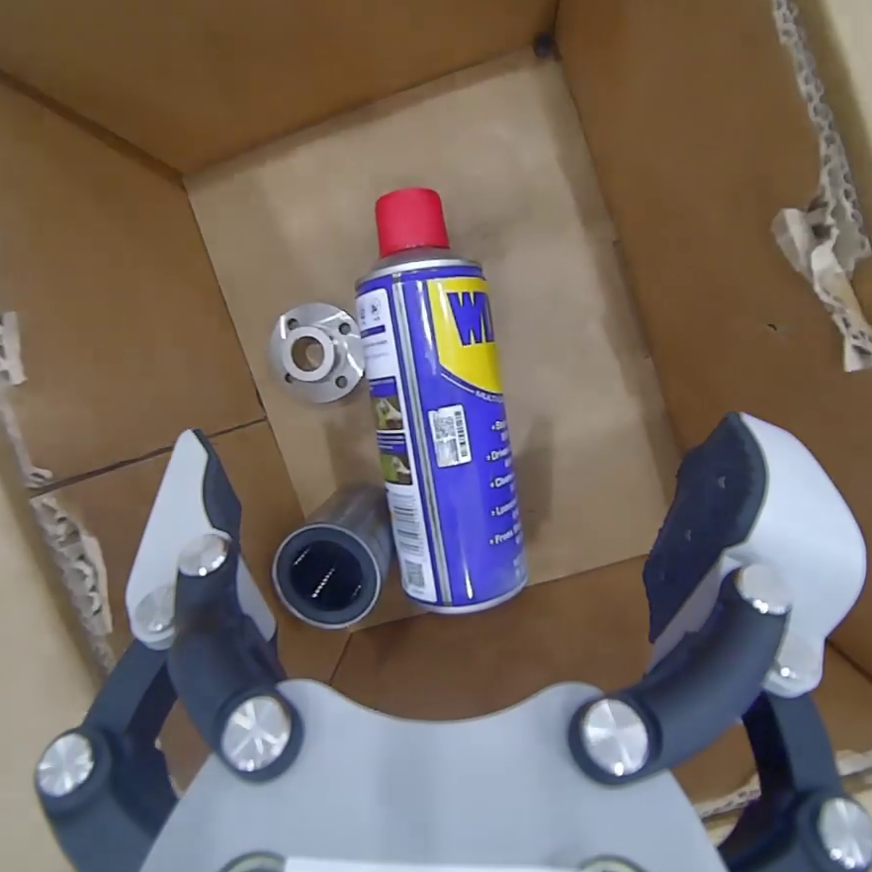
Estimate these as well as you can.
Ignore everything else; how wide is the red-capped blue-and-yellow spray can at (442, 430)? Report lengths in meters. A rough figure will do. My estimate is 0.06m.
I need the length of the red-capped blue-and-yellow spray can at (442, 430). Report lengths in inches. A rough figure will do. It's 8in long.
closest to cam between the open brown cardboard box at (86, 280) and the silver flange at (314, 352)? The open brown cardboard box is closer.
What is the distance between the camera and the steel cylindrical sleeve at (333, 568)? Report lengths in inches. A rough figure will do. 9in.
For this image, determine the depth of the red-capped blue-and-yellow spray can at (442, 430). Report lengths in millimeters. I'd estimate 205mm.
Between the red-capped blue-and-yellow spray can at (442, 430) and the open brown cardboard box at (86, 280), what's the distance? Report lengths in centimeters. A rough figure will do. Estimated: 15cm.
